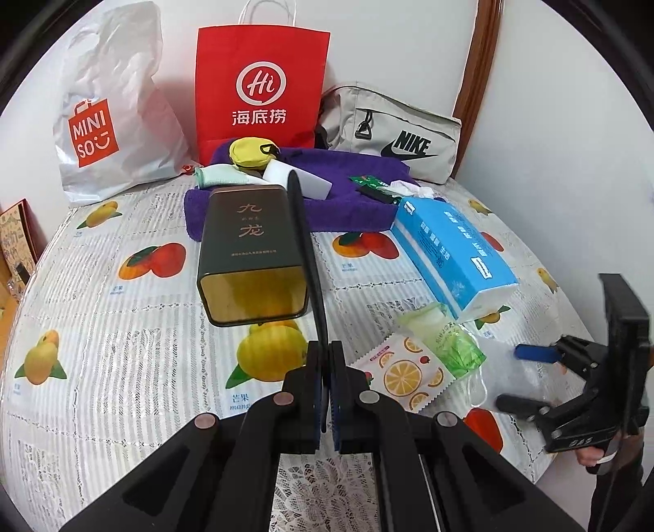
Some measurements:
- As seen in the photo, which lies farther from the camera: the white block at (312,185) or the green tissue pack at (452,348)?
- the white block
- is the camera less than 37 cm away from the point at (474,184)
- no
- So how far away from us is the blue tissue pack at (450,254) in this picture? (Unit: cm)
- roughly 22.3 cm
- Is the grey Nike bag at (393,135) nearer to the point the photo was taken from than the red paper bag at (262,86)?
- no
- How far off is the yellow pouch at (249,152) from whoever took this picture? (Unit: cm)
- roughly 27.4 cm
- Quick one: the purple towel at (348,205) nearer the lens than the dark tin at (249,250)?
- no
